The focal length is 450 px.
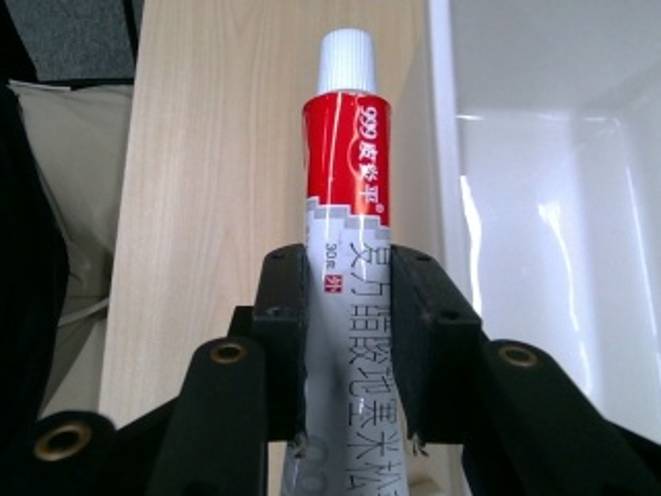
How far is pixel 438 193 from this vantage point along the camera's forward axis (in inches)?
6.24

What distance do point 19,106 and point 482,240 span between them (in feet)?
1.241

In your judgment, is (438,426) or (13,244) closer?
(438,426)

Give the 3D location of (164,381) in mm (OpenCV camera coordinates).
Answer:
(-97, 78, 255)

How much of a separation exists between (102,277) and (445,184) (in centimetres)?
31.3

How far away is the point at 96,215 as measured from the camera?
14.00 inches

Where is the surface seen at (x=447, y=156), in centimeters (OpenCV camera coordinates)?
(4.0, -3.2, 15.8)

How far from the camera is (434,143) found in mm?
161

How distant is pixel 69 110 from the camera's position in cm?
35.9

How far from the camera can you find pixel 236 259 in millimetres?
274

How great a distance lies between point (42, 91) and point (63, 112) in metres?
0.035

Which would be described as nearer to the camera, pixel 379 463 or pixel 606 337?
pixel 379 463

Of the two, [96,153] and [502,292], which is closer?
[502,292]

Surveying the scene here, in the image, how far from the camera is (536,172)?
0.993 feet

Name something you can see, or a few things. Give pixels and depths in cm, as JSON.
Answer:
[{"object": "white bin", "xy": [589, 187], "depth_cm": 30.4}, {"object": "table", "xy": [205, 156], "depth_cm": 28.7}]

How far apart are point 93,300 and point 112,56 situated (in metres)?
0.854

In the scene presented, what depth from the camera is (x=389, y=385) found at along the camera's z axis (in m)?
0.084

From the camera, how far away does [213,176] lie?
284 mm
